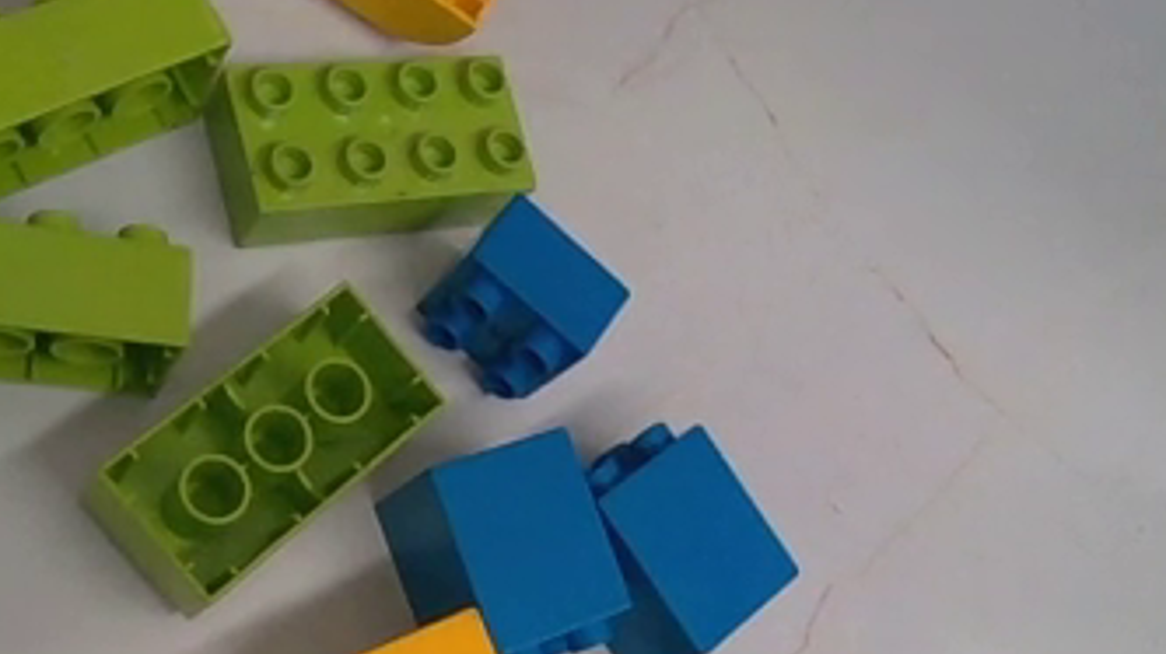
Operator: In image coordinates where x increases rightward, what sign, positive or negative, does the horizontal displacement from the small blue brick located at (526, 302) to the long green lego located at (208, 494) have?
Robot: negative
Operator: Scanning this photo from top to bottom, which do you reach first, the long green lego located at (208, 494) or the small blue brick located at (526, 302)?
Robot: the small blue brick
Operator: If a detector's box slid from the small blue brick located at (526, 302) onto the long green lego located at (208, 494) by mistake, did it slide right or left?
Robot: left
Operator: Treating the image as a 2D array with row 0 at the bottom, is the long green lego located at (208, 494) in a higher-numbered row than the small blue brick located at (526, 302)?
Robot: no
